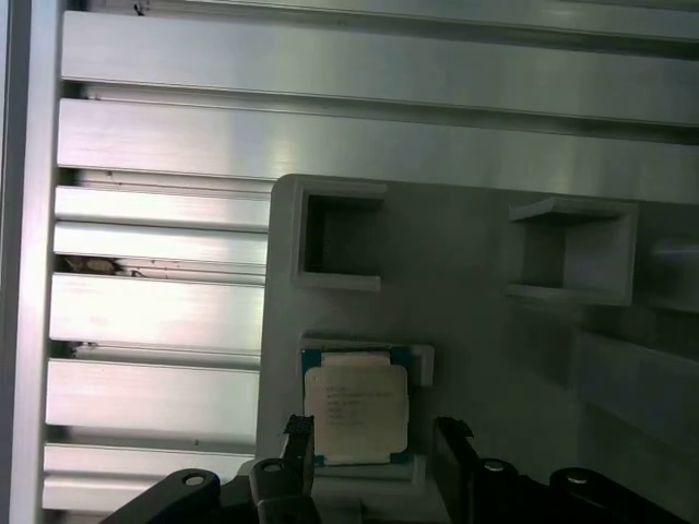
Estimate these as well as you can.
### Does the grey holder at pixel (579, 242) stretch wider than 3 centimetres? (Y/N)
Y

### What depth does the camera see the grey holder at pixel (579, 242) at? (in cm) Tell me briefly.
The depth is 18.3 centimetres.

